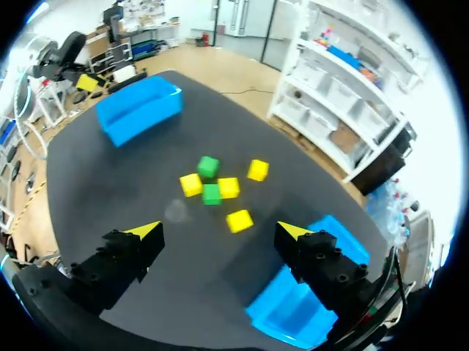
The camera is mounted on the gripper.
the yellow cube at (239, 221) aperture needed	0.039 m
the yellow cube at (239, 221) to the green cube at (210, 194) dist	0.070 m
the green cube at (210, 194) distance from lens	0.272 m
